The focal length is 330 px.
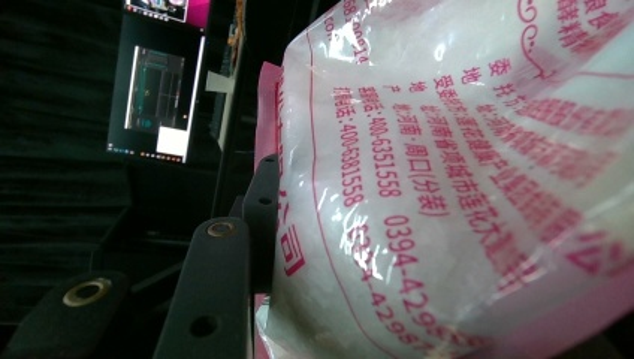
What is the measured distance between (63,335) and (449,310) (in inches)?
2.61

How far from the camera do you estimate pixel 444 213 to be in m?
0.070

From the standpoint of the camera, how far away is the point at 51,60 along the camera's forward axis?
154.6 centimetres

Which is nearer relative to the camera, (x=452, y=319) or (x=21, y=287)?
(x=452, y=319)

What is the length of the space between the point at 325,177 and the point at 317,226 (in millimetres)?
13

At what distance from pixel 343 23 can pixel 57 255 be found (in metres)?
2.196

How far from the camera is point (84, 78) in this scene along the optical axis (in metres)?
1.587

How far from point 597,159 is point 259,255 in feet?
0.250

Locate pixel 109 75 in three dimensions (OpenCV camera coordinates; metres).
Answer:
(-1.031, -0.518, 1.603)

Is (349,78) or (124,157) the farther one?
(124,157)

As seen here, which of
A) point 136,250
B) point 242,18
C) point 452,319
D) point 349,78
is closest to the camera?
point 452,319

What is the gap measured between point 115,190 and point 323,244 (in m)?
1.989

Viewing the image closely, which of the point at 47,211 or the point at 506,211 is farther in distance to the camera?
the point at 47,211

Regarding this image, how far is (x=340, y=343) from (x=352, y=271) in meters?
0.017

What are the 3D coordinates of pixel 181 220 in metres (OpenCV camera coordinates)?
(-0.754, 0.228, 1.806)

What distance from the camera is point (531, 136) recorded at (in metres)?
0.076

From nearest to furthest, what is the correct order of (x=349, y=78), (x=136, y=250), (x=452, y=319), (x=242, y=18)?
(x=452, y=319) < (x=349, y=78) < (x=242, y=18) < (x=136, y=250)

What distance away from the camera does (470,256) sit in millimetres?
64

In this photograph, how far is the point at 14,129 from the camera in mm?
1581

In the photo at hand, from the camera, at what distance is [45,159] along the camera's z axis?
1637 millimetres

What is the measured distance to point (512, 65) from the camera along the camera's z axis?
3.73 inches

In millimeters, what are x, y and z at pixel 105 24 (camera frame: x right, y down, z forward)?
(-1017, -745, 1546)

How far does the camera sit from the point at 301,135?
95 mm
